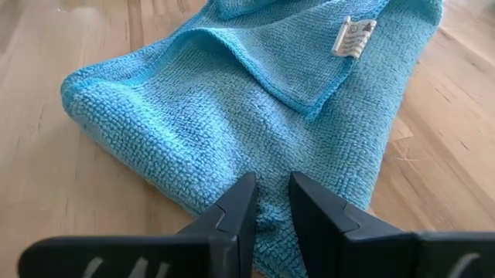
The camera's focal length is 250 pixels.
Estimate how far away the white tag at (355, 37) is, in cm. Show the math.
True size ≈ 1.7 cm
Edge pixels: (339, 29), (366, 43)
Size in the image = sqrt((366 - 339)^2 + (43 - 29)^2) = 30 px
Distance from the camera = focal length * true size / size in the image = 250 * 1.7 / 30 = 14.2 cm
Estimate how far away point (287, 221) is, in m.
0.099
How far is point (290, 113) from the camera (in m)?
0.128
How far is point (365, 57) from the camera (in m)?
0.139
